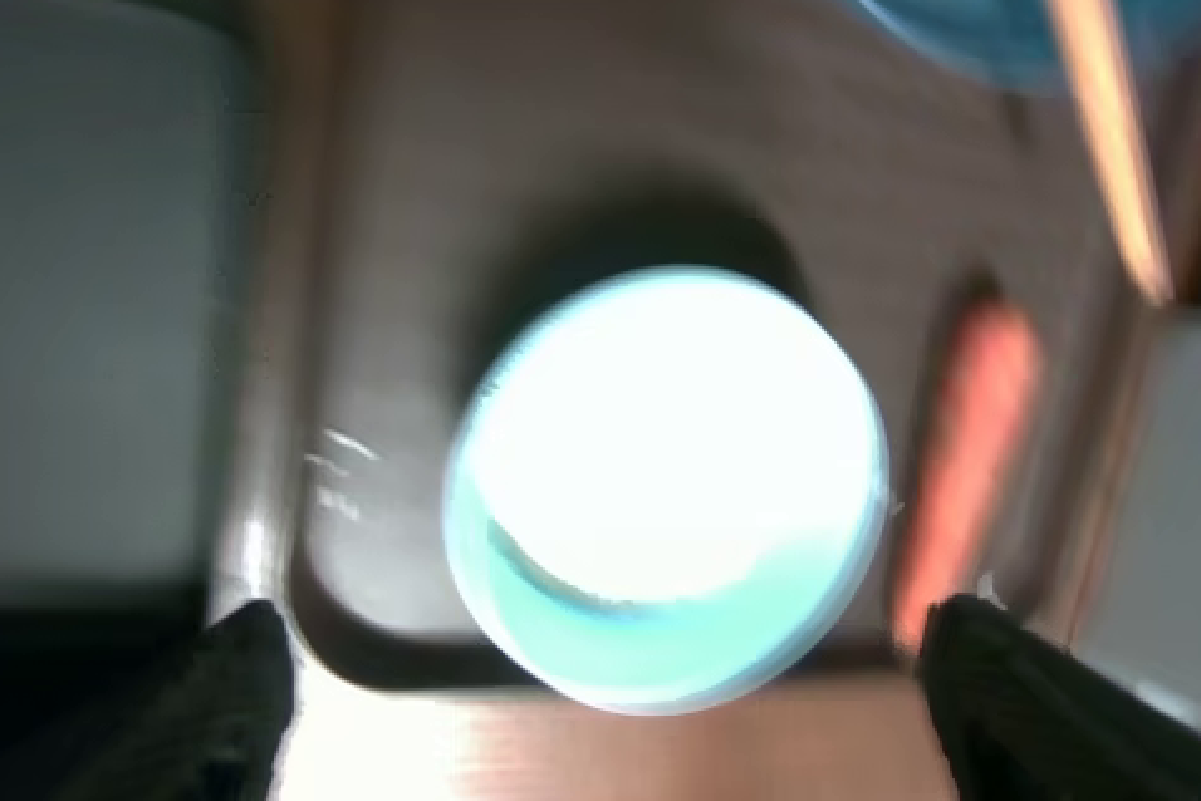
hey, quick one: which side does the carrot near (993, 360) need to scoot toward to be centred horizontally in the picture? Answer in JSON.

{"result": "left"}

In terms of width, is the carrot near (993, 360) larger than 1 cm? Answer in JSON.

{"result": true}

